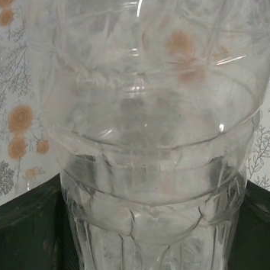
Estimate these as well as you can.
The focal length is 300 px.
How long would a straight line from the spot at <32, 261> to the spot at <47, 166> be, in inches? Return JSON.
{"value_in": 12.6}
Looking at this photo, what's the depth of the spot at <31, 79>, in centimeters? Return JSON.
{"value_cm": 43.0}
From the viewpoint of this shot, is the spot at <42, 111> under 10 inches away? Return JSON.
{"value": false}
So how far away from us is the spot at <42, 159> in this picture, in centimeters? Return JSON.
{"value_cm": 39.5}
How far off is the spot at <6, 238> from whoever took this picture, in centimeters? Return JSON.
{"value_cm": 6.8}
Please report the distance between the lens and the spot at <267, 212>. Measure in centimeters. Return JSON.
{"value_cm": 7.8}
